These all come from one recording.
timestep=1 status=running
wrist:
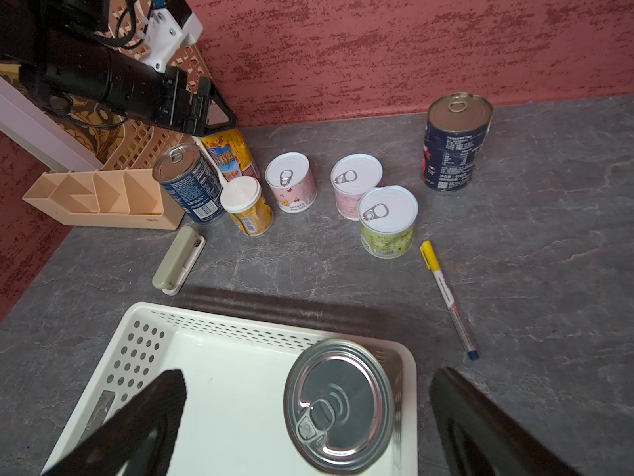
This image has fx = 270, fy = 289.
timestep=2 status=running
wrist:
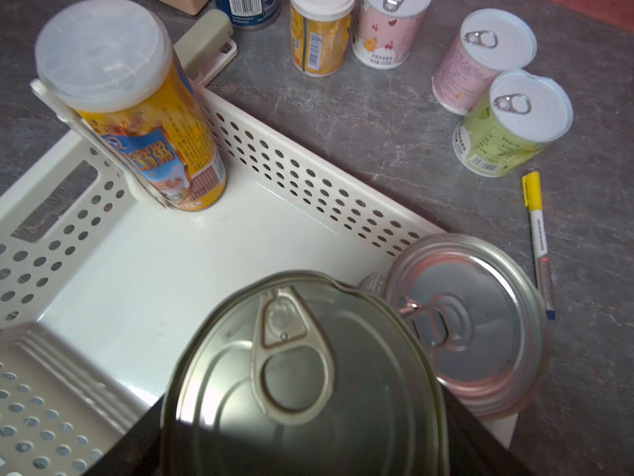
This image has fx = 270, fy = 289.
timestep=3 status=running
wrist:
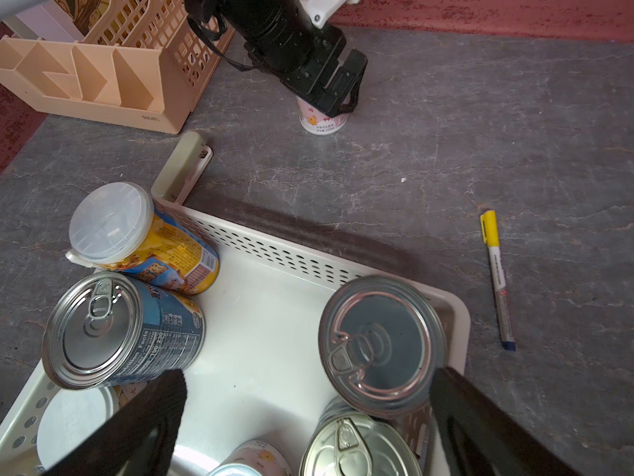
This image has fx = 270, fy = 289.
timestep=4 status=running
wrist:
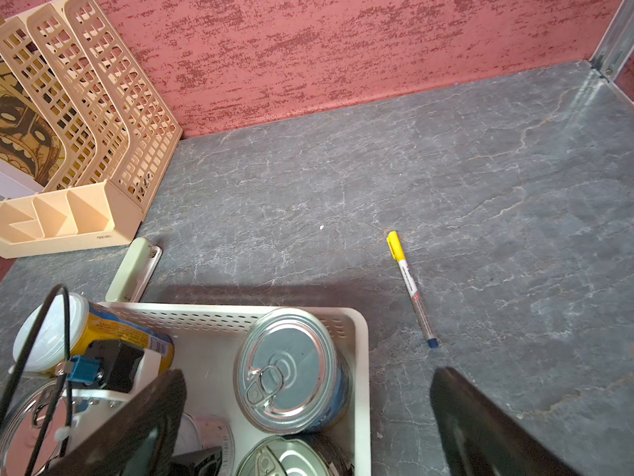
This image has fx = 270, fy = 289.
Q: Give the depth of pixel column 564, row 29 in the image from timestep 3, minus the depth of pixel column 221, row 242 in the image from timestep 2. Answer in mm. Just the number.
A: 181
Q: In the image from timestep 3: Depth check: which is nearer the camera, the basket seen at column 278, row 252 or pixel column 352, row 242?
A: basket seen at column 278, row 252
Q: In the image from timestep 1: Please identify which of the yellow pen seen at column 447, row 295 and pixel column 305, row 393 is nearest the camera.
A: pixel column 305, row 393
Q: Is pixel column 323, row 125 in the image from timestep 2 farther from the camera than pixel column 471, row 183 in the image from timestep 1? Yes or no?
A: no
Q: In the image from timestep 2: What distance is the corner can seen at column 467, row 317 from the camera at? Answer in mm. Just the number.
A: 145
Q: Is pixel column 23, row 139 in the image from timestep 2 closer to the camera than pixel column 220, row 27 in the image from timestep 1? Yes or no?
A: yes
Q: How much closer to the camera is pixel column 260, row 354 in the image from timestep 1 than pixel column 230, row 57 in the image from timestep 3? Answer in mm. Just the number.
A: 135
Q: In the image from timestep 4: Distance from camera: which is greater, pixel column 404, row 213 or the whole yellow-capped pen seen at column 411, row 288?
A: pixel column 404, row 213
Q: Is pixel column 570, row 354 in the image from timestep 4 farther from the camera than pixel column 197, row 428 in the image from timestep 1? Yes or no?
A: no
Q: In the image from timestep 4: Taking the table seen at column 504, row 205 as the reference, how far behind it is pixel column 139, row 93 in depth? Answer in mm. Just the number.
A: 158
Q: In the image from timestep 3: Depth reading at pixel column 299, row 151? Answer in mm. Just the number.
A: 391
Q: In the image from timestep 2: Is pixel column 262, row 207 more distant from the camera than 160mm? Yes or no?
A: yes
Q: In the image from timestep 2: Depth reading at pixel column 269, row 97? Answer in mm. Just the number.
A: 308
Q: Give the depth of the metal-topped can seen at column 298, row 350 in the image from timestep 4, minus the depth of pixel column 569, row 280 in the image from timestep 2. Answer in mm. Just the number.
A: -57
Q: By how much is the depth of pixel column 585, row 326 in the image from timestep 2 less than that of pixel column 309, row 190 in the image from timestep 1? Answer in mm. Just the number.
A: 182
